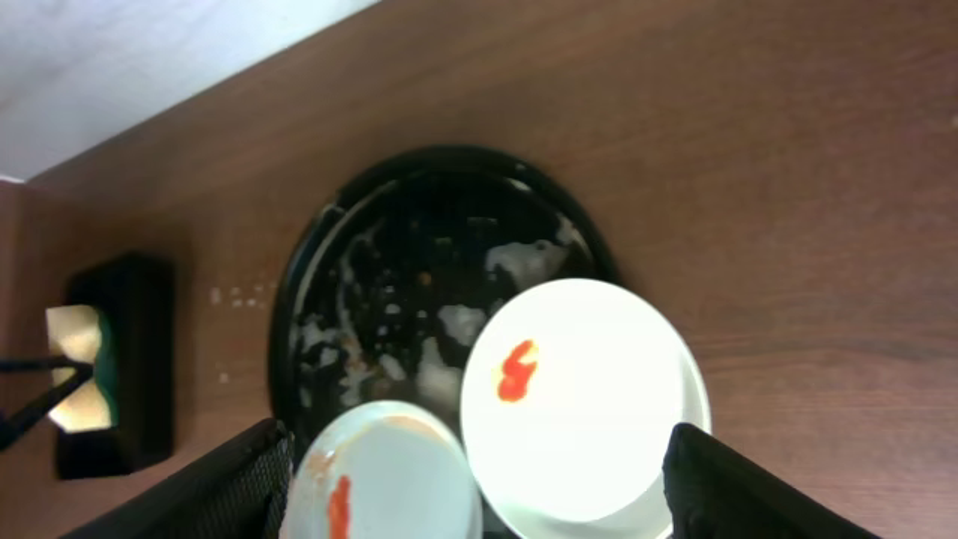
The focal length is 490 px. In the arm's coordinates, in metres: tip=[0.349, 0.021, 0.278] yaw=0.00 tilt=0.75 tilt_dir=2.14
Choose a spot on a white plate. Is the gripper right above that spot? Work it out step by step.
White plate: at (566, 446)
Going straight down, the gripper lands at: (649, 384)
Error right in the picture ≈ -0.061 m
Error up in the picture ≈ -0.047 m
Picture right, in the arm's axes = (cos(yaw), sin(yaw)) = (cos(0.00), sin(0.00)) = (1.000, 0.000)
Picture up, in the arm's axes = (-sin(yaw), cos(yaw)) = (0.000, 1.000)
Move = error right × picture right + error up × picture up = -0.061 × (1.000, 0.000) + (-0.047) × (0.000, 1.000) = (-0.061, -0.047) m
Goal = tip + move = (0.349, 0.021) + (-0.061, -0.047) = (0.288, -0.026) m
Length of the move = √((-0.061)² + (-0.047)²) = 0.077 m
Lined up (within 0.02 m)? 0.077 ≥ 0.02, so no
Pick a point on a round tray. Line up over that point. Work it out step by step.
Round tray: at (451, 229)
Going straight down, the gripper lands at: (649, 384)
Error right in the picture ≈ -0.167 m
Error up in the picture ≈ 0.131 m
Picture right, in the arm's axes = (cos(yaw), sin(yaw)) = (cos(0.00), sin(0.00)) = (1.000, 0.000)
Picture up, in the arm's axes = (-sin(yaw), cos(yaw)) = (0.000, 1.000)
Move = error right × picture right + error up × picture up = -0.167 × (1.000, 0.000) + 0.131 × (0.000, 1.000) = (-0.167, 0.131) m
Goal = tip + move = (0.349, 0.021) + (-0.167, 0.131) = (0.182, 0.152) m
Length of the move = √((-0.167)² + 0.131²) = 0.212 m
Already lined up (within 0.02 m)? 0.212 ≥ 0.02, so no
